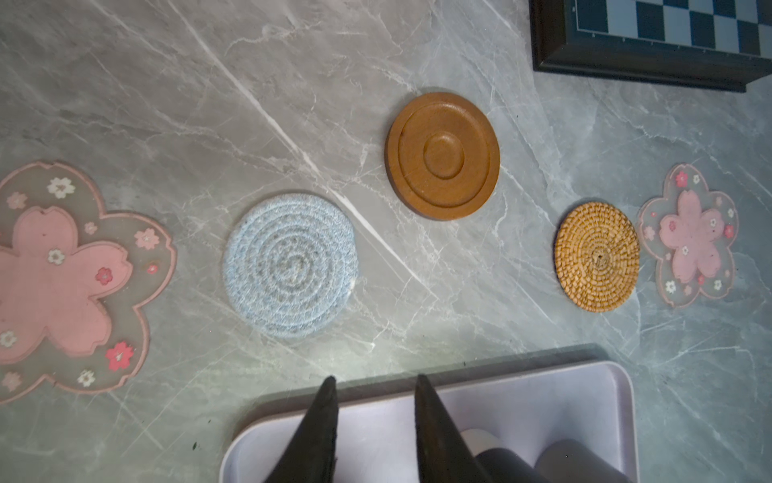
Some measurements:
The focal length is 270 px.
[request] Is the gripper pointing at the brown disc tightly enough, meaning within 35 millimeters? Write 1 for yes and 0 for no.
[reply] 0
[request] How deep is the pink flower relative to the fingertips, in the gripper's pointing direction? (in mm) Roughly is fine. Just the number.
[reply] 99
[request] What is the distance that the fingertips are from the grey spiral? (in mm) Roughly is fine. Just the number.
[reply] 143
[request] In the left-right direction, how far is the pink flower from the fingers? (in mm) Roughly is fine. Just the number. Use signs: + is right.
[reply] -217
